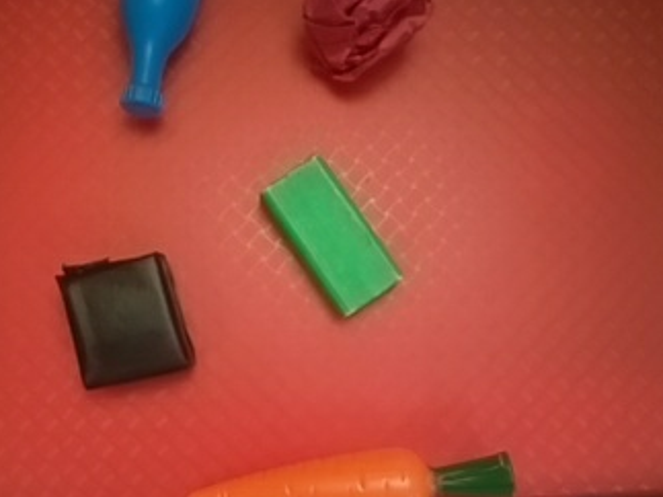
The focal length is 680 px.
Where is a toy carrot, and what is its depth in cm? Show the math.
Position in the image: (347, 487)
Endpoints: (200, 488), (518, 488)
Apparent span = 518 - 200 = 318 px
Real span ≈ 13.1 cm
Distance from the camera = focal length * real span / apparent span = 680 * 13.1 / 318 = 28.0 cm
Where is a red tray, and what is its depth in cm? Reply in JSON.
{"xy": [581, 241], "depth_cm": 29.6}
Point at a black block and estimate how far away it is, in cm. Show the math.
Position in the image: (128, 317)
Endpoints: (111, 261), (141, 378)
Apparent span = sqrt((141 - 111)^2 + (378 - 261)^2) = 121 px
Real span ≈ 4.9 cm
Distance from the camera = focal length * real span / apparent span = 680 * 4.9 / 121 = 27.5 cm
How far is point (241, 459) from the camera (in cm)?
28.4
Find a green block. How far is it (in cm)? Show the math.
Position in the image: (331, 235)
Endpoints: (287, 173), (374, 300)
Apparent span = sqrt((374 - 287)^2 + (300 - 173)^2) = 154 px
Real span ≈ 6.4 cm
Distance from the camera = focal length * real span / apparent span = 680 * 6.4 / 154 = 28.3 cm
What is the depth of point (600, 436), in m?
0.289
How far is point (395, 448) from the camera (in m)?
0.285
